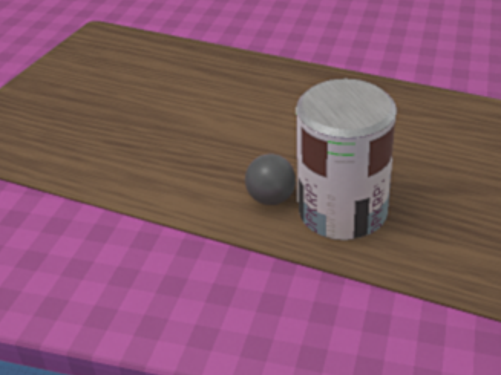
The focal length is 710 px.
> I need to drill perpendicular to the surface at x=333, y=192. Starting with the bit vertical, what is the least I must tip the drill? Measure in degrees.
approximately 90°
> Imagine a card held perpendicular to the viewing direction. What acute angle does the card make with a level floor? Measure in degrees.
approximately 49°
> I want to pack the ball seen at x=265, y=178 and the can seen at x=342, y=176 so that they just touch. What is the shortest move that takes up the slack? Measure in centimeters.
approximately 0.4 centimeters
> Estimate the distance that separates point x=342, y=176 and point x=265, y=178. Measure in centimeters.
approximately 7.8 centimeters
